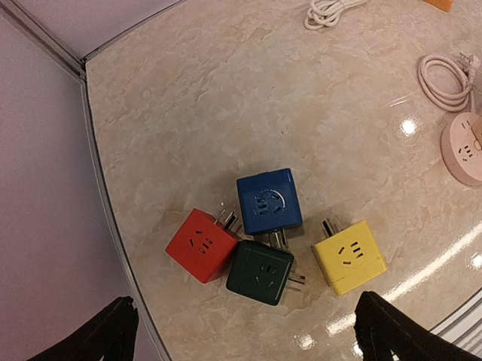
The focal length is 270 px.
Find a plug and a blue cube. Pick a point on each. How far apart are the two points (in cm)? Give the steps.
Plug: pixel (203, 246), depth ≈ 26.8 cm
Blue cube: pixel (268, 198), depth ≈ 26.8 cm
Difference across the image ≈ 8.3 cm
Depth difference = 26.8 - 26.8 = 0.0 cm
Straight-line distance = sqrt(difference across the image^2 + depth difference^2) = sqrt(8.3^2 + 0.0^2) = 8.3 cm
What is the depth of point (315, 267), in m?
0.30
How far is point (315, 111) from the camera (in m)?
0.34
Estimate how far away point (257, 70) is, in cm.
37.8
